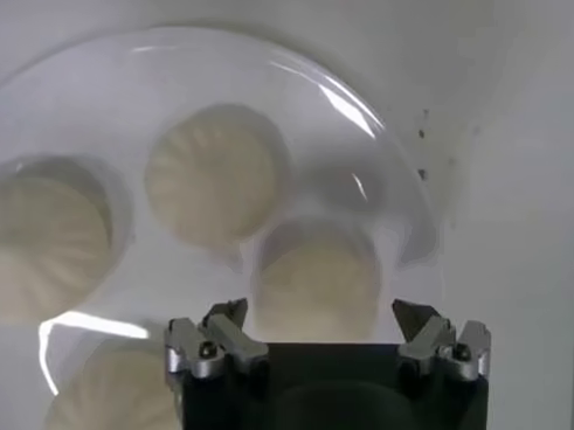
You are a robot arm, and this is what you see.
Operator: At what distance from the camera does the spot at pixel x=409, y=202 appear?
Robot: Approximately 26.9 centimeters.
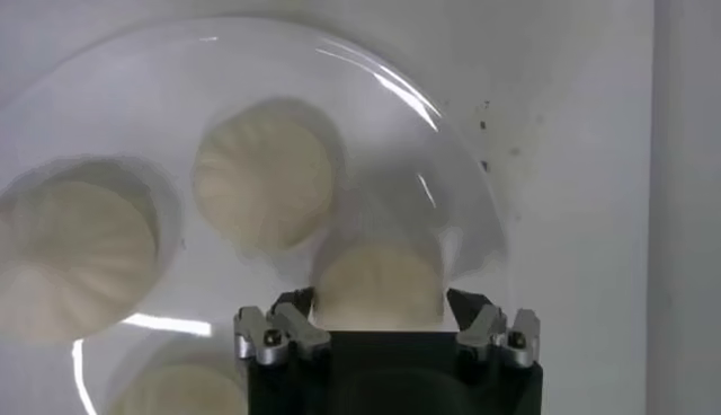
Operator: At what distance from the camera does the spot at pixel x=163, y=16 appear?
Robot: Approximately 22.7 centimeters.
